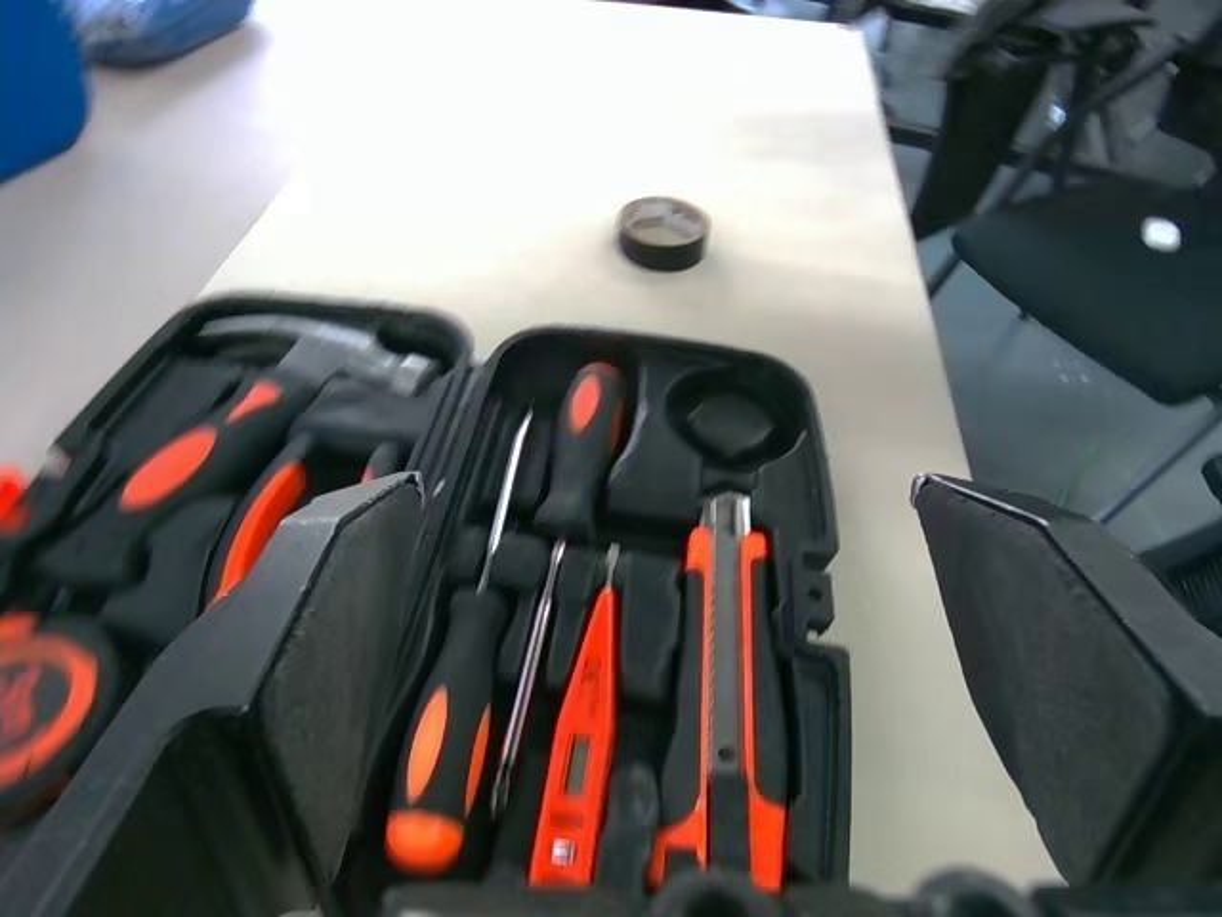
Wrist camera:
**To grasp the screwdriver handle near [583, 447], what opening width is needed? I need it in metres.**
0.024 metres

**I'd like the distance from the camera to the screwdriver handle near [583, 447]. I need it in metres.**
0.296 metres

